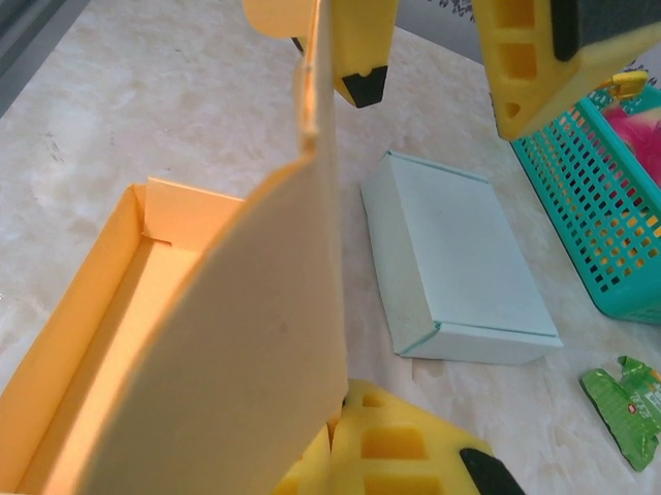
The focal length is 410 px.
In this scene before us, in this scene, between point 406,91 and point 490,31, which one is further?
point 406,91

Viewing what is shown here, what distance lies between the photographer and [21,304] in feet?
0.62

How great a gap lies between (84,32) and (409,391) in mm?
358

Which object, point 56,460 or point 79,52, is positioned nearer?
point 56,460

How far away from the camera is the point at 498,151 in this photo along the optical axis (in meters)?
0.48

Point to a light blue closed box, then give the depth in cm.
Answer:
(454, 259), 26.6 cm

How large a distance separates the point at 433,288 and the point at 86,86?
0.898 feet

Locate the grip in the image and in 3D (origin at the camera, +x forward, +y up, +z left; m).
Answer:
(351,438), at (0.066, -0.031, -0.003)

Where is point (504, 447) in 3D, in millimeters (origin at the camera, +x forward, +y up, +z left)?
(248, -120, -107)

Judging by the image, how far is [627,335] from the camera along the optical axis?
0.37 metres

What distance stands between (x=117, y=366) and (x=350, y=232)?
0.18 meters

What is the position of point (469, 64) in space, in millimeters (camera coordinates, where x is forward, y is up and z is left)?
(622, 289, -214)

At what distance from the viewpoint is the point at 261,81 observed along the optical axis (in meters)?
0.37

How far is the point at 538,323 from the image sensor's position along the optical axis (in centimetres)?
26.2

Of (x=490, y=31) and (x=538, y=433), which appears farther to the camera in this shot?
(x=538, y=433)

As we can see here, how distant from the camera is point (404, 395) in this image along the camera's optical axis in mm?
241

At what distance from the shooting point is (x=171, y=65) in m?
0.33

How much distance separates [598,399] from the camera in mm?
294

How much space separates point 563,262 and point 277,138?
29.8cm
